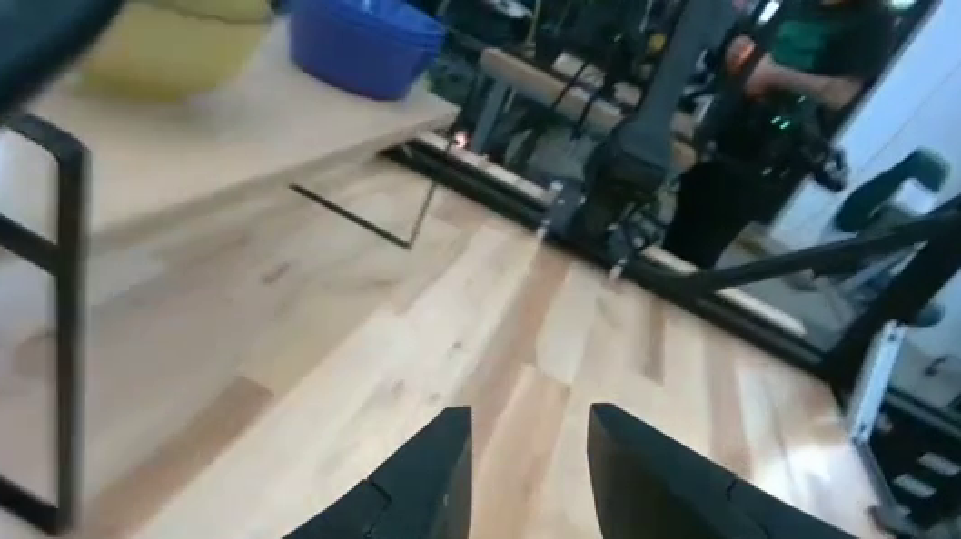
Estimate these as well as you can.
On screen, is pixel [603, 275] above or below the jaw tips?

above

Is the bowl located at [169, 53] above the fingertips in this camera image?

yes

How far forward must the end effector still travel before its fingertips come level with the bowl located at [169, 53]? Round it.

0.18 m

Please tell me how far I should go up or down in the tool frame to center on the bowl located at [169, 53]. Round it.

up: 0.08 m

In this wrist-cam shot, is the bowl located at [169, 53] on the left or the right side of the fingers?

left

